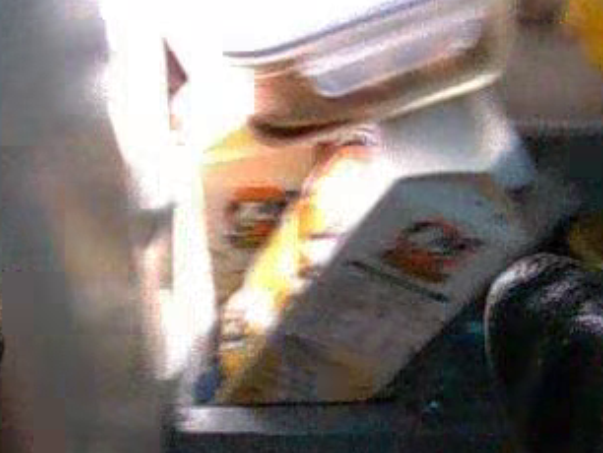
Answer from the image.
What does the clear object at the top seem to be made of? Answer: It seems to be made of clear plastic or glass.
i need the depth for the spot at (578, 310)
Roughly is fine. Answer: ~9 cm
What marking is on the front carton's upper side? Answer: It has a blurry orange-red and dark logo.
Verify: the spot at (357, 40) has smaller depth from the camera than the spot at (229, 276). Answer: yes
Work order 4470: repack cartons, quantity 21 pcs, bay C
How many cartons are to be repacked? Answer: The work order says 21 pcs are to be repacked.
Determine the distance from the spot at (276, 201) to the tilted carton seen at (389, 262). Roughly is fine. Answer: ~9 cm
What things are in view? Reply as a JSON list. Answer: ["white and yellow carton", "second carton behind it", "clear container or lid", "shiny black rounded object", "blurry grey object at the left edge"]
